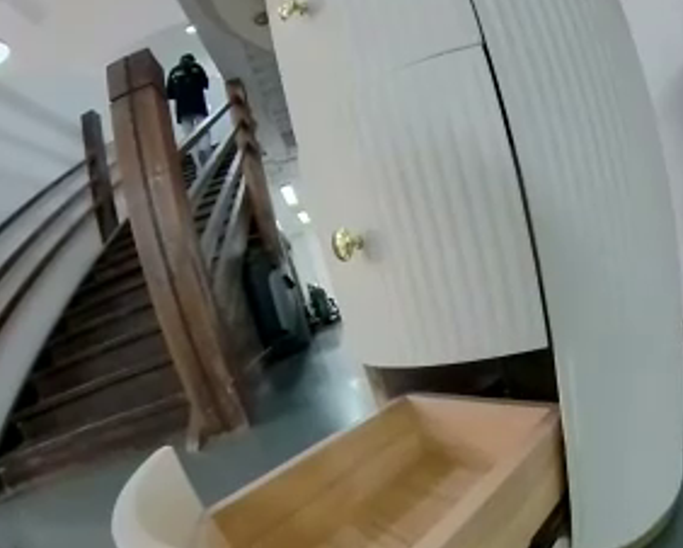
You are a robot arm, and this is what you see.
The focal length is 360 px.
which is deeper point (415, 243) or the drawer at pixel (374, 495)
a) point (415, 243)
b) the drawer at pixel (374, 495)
b)
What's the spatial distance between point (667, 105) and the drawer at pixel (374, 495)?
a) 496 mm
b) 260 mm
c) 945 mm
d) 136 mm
c)
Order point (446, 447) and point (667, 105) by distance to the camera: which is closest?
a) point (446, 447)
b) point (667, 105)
a)
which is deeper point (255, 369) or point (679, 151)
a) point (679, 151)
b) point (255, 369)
b)
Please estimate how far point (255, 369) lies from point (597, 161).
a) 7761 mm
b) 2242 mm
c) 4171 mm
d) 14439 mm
b)
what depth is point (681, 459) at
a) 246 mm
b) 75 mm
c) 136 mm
a)
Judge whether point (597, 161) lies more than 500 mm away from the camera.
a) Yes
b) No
b)
